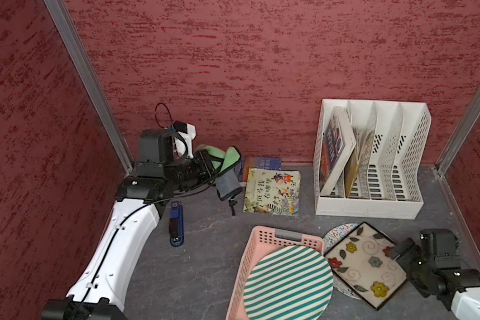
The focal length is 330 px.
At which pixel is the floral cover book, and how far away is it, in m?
(269, 191), 1.129 m
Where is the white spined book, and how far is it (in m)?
(339, 143), 0.955 m
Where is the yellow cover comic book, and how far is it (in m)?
(358, 161), 0.920 m
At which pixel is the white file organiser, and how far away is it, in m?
(370, 158), 1.053 m
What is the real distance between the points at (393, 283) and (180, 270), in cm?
61.0
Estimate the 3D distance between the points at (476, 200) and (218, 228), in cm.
85.0
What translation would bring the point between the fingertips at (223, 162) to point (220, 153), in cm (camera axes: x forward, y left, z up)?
-0.7, 0.8, 2.0
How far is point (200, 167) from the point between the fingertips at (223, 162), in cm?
10.2
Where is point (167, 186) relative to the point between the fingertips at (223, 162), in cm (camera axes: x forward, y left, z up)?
-20.1, 7.3, -6.3
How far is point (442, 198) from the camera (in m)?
1.163
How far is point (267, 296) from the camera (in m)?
0.880
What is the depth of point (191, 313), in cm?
88.0
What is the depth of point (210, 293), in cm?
91.9
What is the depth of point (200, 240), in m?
1.027
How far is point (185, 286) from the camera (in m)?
0.931
